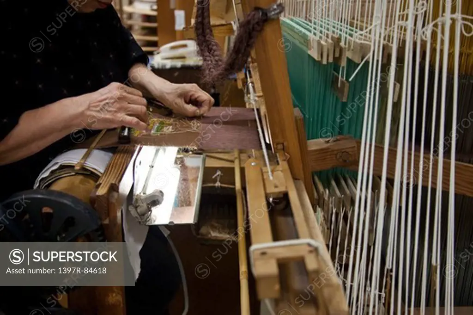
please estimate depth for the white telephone 2.76 metres
